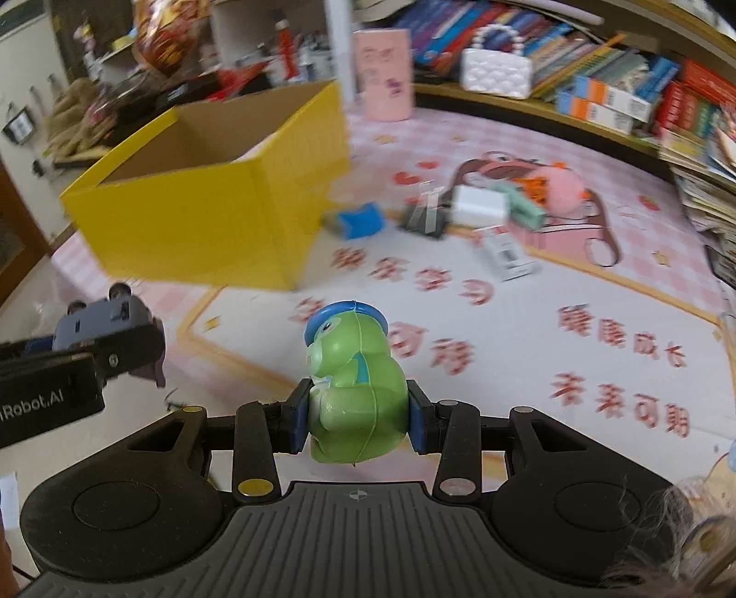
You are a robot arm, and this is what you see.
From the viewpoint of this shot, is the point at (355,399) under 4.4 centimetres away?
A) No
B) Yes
A)
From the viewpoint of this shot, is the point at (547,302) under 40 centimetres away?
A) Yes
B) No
A)
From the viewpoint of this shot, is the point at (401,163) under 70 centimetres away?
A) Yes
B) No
A)
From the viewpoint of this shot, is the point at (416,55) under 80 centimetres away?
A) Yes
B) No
A)
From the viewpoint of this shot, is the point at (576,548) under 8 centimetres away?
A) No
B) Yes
B)
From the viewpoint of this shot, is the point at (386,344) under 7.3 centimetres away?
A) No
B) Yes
A)
